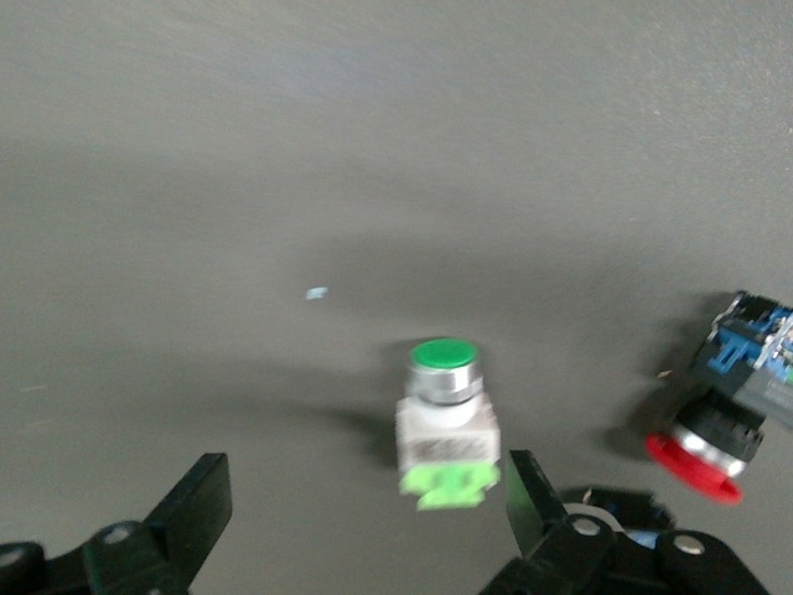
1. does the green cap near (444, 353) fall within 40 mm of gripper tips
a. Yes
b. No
b
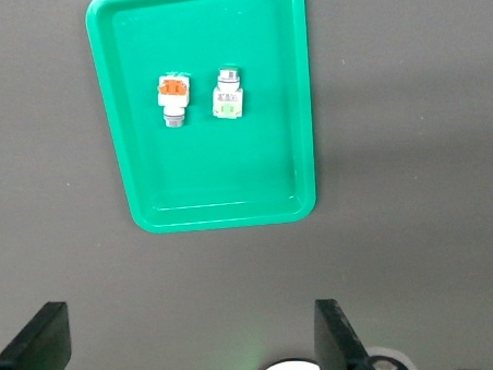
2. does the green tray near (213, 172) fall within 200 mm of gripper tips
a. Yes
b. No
b
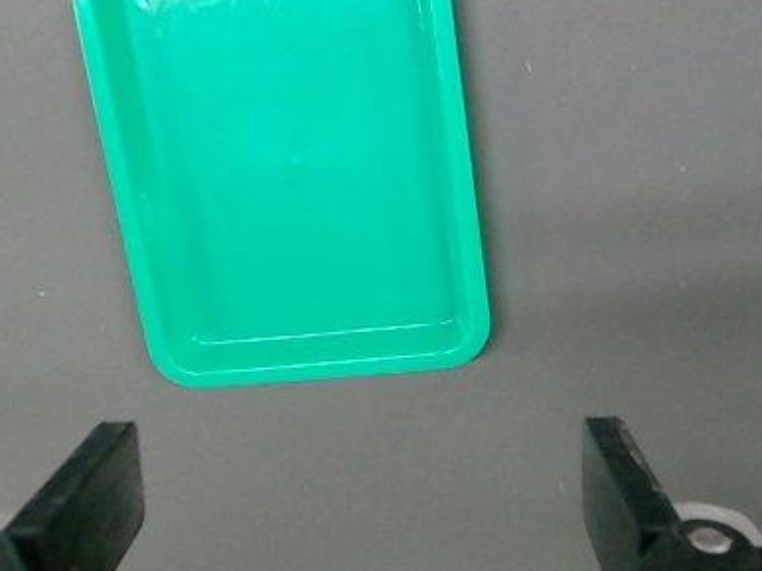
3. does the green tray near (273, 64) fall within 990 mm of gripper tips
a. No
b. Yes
b
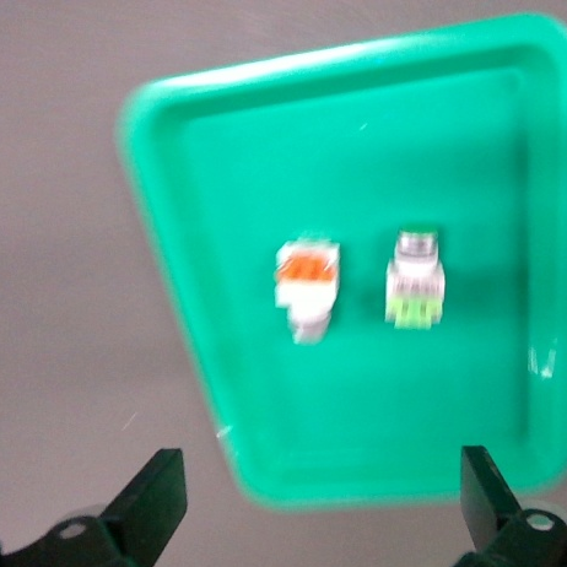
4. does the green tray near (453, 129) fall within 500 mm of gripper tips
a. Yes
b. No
a
